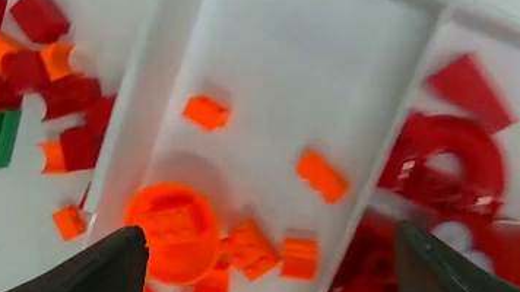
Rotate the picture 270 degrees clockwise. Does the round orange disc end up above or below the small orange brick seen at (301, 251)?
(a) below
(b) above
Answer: a
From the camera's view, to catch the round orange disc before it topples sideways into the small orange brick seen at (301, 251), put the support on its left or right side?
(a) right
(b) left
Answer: a
